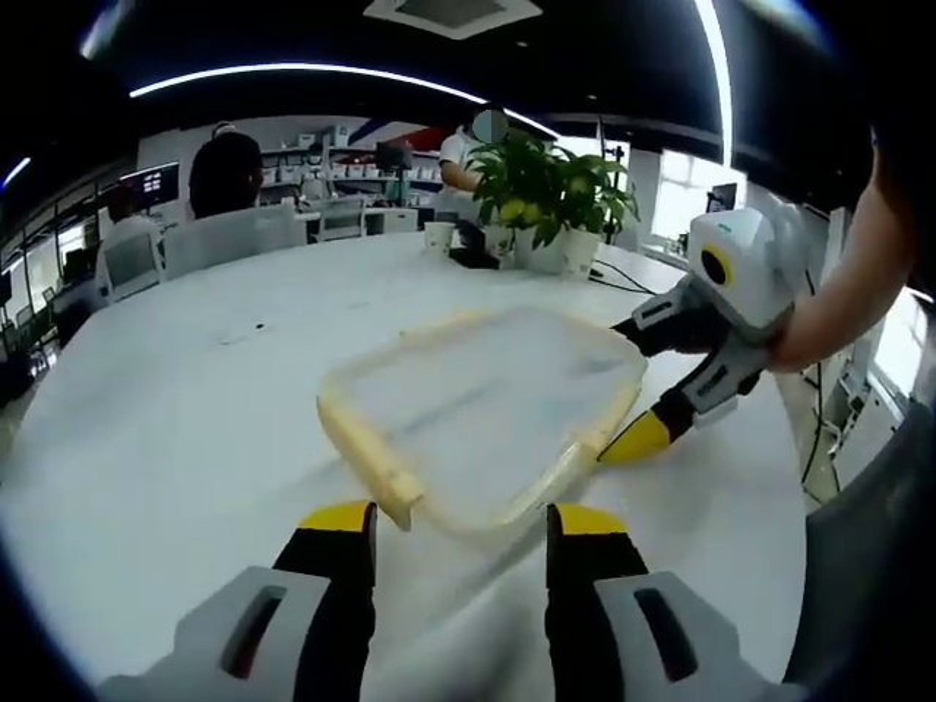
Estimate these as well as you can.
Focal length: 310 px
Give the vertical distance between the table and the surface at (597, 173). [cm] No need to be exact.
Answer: 24
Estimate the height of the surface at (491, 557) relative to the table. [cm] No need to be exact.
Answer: 0
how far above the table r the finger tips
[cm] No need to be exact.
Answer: 4
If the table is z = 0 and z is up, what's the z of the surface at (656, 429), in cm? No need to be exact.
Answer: 4
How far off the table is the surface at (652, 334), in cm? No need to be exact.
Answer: 8
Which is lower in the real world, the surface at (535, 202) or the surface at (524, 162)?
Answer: surface at (535, 202)
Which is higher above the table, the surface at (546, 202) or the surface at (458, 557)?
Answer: surface at (546, 202)
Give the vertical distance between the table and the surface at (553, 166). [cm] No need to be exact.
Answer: 23
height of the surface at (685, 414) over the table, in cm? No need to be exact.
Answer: 6
